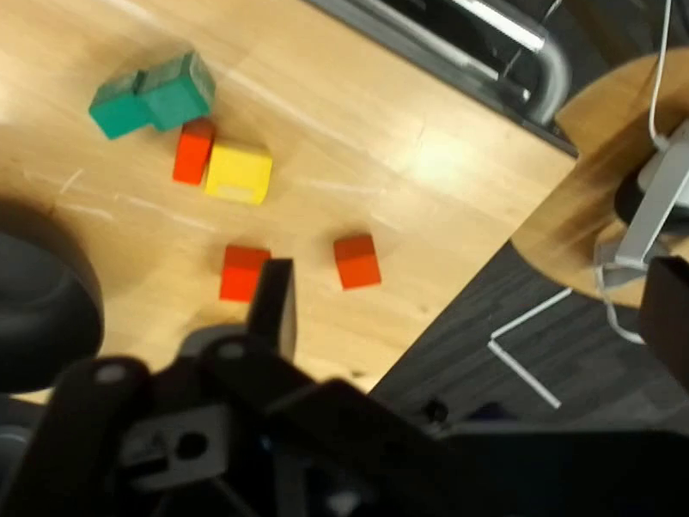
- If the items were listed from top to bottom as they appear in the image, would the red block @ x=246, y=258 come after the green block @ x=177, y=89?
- Yes.
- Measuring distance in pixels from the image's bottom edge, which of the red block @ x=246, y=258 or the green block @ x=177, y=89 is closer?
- The red block.
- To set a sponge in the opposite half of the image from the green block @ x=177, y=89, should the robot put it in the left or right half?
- Right.
